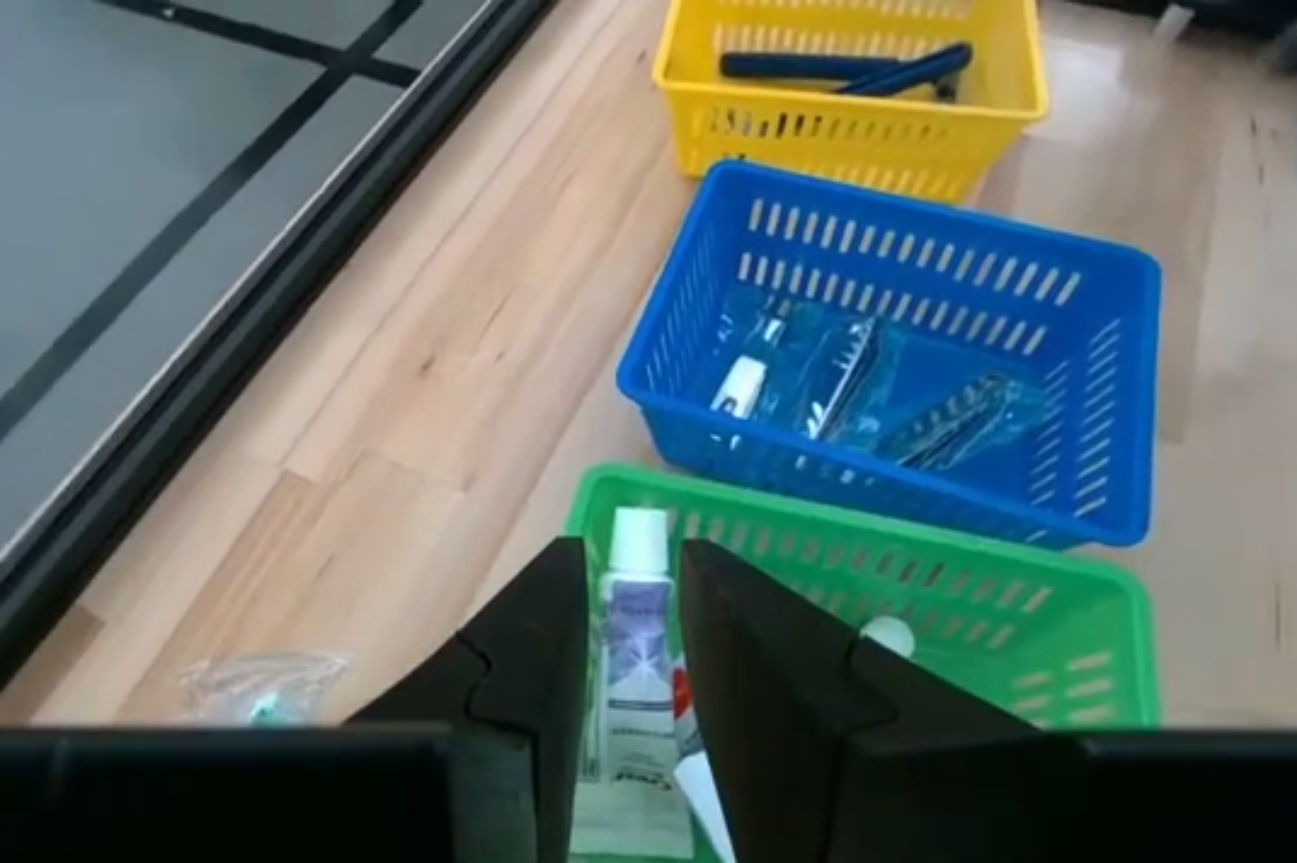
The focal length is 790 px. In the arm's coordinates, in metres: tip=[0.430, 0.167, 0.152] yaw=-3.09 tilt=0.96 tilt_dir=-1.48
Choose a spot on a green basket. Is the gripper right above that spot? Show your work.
Green basket: at (1094, 604)
Going straight down, the gripper lands at: (634, 787)
Offset right in the image ≈ 0.125 m
Offset up in the image ≈ 0.037 m
Image right, in the arm's axes = (cos(yaw), sin(yaw)) = (cos(-3.09), sin(-3.09)) = (-0.999, -0.052)
Image up, in the arm's axes = (-sin(yaw), cos(yaw)) = (0.052, -0.999)
Move = offset right × image right + offset up × image up = 0.125 × (-0.999, -0.052) + 0.037 × (0.052, -0.999) = (-0.123, -0.043) m
New position = tip + move = (0.430, 0.167) + (-0.123, -0.043) = (0.307, 0.124) m
Distance to move = √((-0.123)² + (-0.043)²) = 0.130 m
Lined up (within 0.02 m)? 0.130 ≥ 0.02, so no
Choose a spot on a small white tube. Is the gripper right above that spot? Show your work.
Small white tube: at (636, 655)
Going straight down, the gripper lands at: (634, 787)
Offset right in the image ≈ 0.001 m
Offset up in the image ≈ 0.029 m
Image right, in the arm's axes = (cos(yaw), sin(yaw)) = (cos(-3.09), sin(-3.09)) = (-0.999, -0.052)
Image up, in the arm's axes = (-sin(yaw), cos(yaw)) = (0.052, -0.999)
Move = offset right × image right + offset up × image up = 0.001 × (-0.999, -0.052) + 0.029 × (0.052, -0.999) = (0.001, -0.029) m
New position = tip + move = (0.430, 0.167) + (0.001, -0.029) = (0.431, 0.138) m
Distance to move = √(0.001² + (-0.029)²) = 0.029 m
Lined up (within 0.02 m)? 0.029 ≥ 0.02, so no
